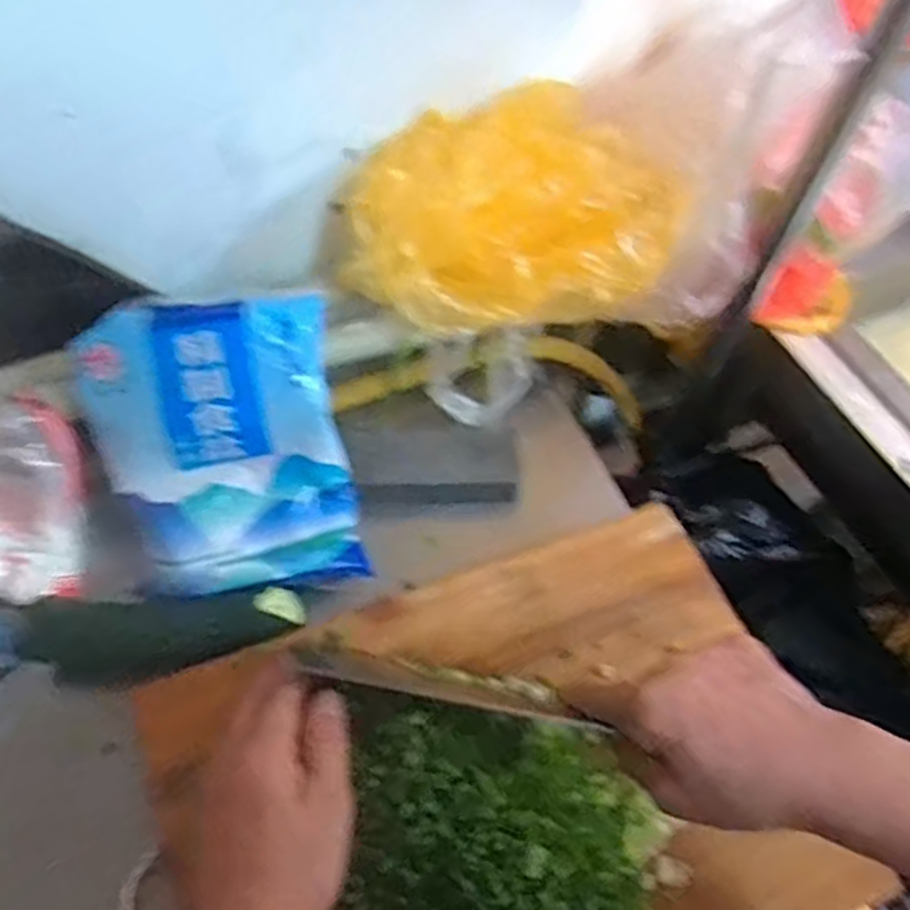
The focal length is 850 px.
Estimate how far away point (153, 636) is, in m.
0.50
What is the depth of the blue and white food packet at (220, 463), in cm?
52.2
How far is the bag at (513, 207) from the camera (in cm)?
53.4
